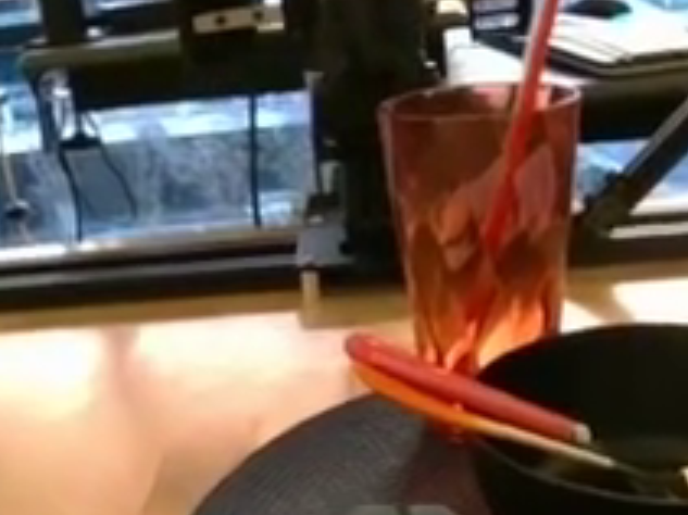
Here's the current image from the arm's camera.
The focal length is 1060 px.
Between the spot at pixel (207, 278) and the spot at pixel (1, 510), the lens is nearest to the spot at pixel (1, 510).
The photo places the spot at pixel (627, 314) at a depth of 645 mm.
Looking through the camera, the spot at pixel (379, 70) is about 577 mm away.
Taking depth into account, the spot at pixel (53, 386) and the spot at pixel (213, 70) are 205 mm apart.
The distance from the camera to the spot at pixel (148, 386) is 600 mm.
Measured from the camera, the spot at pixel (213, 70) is 608 mm away.
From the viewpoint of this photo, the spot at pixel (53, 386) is 612 mm away.
